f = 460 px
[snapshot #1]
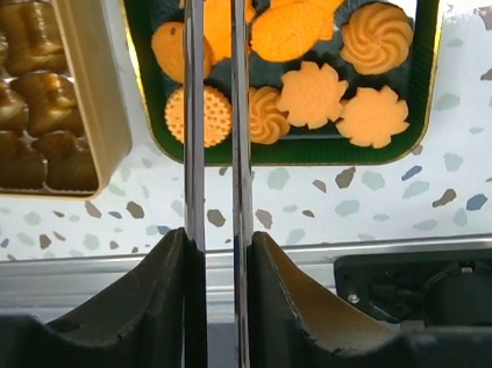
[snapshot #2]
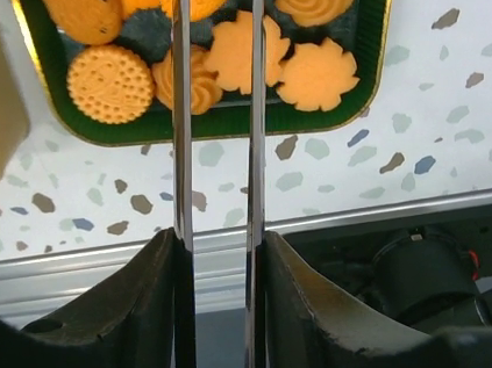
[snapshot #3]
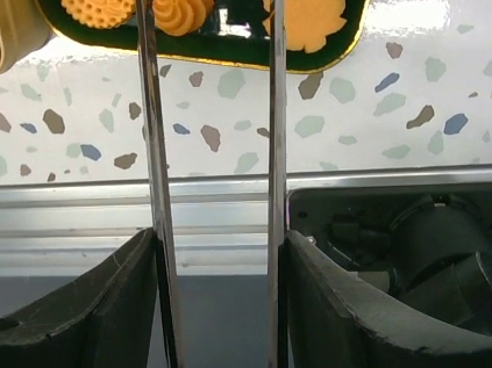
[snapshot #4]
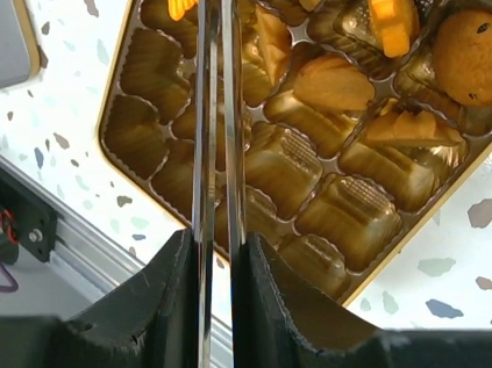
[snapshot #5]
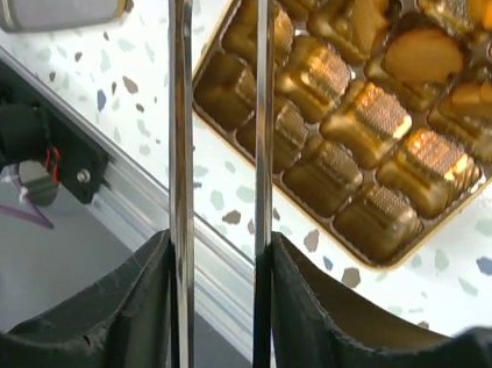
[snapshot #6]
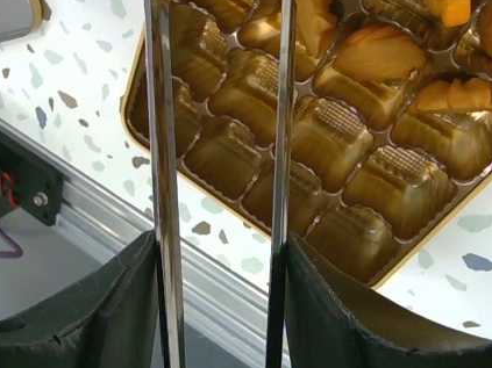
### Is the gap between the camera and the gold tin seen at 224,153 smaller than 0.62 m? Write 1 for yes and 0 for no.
1

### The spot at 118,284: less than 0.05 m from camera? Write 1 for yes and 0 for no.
0

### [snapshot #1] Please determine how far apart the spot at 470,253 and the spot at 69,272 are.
0.362 m.

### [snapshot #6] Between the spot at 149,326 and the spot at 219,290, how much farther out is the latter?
0.277 m.

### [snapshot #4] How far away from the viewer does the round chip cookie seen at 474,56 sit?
0.188 m.

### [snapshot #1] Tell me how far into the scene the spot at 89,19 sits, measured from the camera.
0.279 m.

